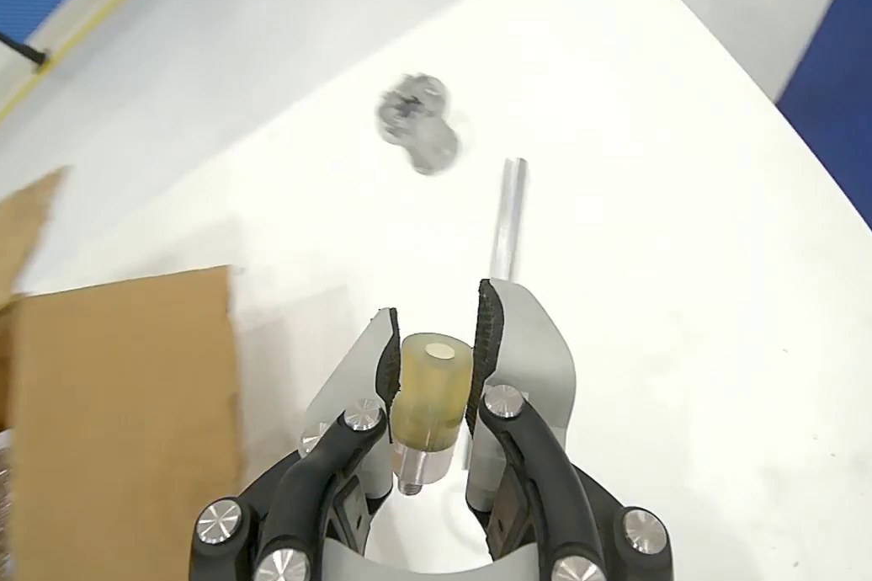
How much jaw opening does the metal fitting at (419, 121) require, in inches? 2.0
How long does the metal fitting at (419, 121) measure from end to end, in inches? 2.8
Of the two, the rod at (509, 218) and the table at (686, 294), which one is farther back? rod
